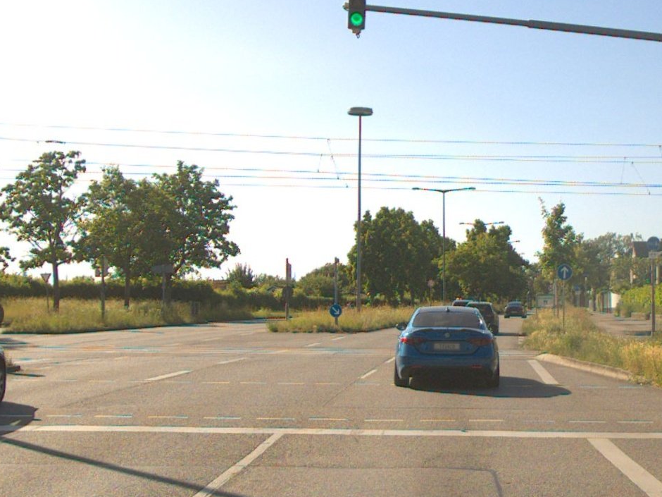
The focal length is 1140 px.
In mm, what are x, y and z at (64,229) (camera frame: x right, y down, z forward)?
(-18422, -1204, 81834)

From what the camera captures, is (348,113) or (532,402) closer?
(532,402)

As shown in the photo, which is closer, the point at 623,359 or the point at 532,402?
the point at 532,402

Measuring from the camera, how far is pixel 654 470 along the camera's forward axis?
33.2ft

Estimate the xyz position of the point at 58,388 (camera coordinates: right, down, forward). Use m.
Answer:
(-4.45, 2.19, 19.18)

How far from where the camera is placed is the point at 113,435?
41.8 ft

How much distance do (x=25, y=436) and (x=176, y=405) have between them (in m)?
3.67

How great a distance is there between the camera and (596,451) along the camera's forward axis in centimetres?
1152

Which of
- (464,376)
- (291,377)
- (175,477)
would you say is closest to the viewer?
(175,477)

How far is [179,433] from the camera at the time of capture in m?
12.9

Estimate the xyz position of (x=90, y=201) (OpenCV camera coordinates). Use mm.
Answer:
(-16355, -3040, 80319)

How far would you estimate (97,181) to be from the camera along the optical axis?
3197 inches

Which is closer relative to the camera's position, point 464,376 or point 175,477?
point 175,477

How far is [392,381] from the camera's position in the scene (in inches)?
834

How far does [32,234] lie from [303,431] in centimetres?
6900

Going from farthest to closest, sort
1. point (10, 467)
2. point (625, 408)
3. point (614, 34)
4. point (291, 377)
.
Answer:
point (291, 377) > point (614, 34) > point (625, 408) > point (10, 467)

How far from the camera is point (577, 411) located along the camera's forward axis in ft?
50.7

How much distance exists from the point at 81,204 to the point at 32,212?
3.31m

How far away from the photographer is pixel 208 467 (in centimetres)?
1029

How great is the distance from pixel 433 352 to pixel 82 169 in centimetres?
6475

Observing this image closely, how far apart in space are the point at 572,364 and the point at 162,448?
1693 cm

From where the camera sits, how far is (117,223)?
8110 cm

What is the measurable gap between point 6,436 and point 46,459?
1.98m
